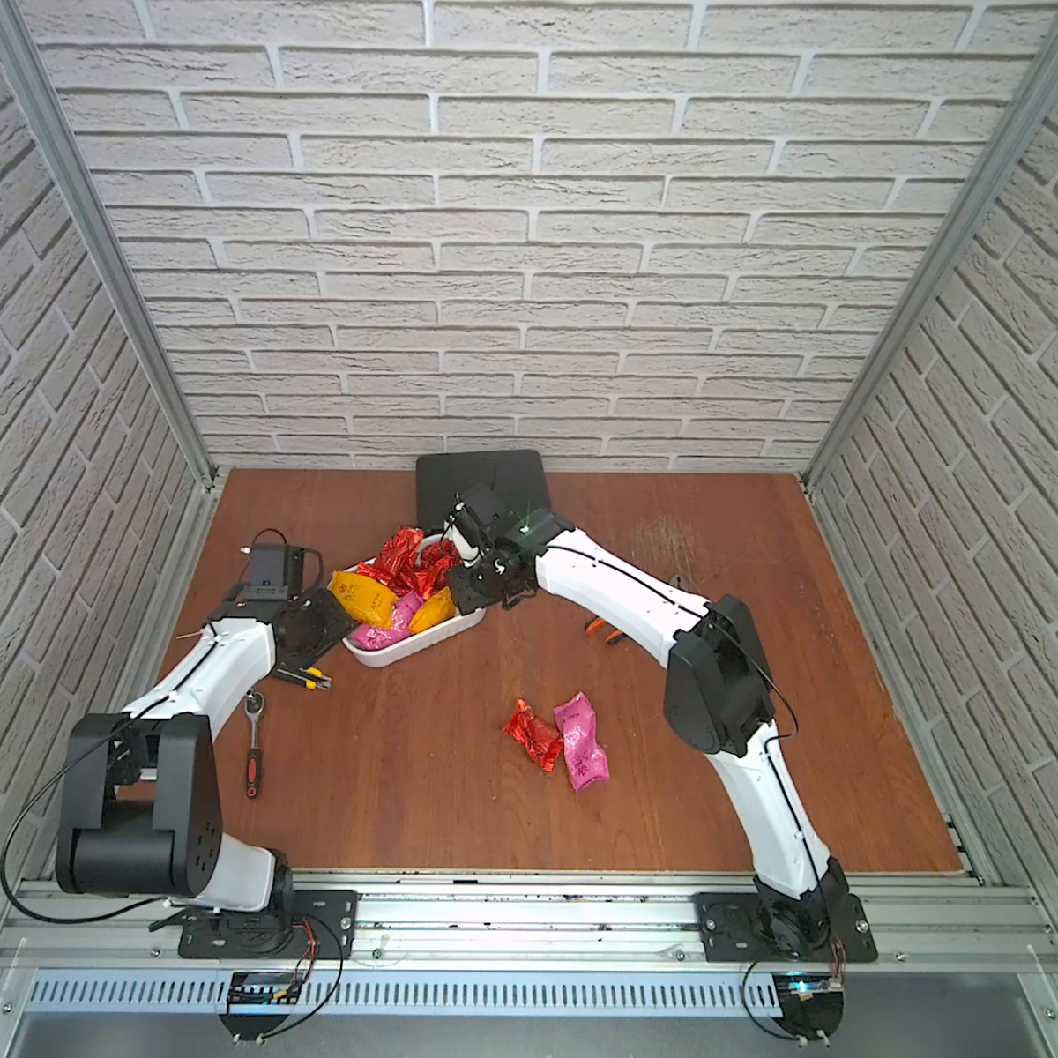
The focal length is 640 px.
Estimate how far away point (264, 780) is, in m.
0.88
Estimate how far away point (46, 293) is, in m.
0.81
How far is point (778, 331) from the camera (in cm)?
103.9
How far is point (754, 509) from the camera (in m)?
1.19
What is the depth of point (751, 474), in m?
1.24
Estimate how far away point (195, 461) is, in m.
1.22
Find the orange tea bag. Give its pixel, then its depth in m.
(373, 605), 0.953 m
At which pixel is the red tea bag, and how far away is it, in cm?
(538, 736), 87.1 cm
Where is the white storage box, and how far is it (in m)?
(373, 656), 0.941 m
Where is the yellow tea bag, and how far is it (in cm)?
(438, 608), 97.2 cm
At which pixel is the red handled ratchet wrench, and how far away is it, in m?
(254, 703), 0.919 m
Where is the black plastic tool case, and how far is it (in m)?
(518, 478), 1.206 m
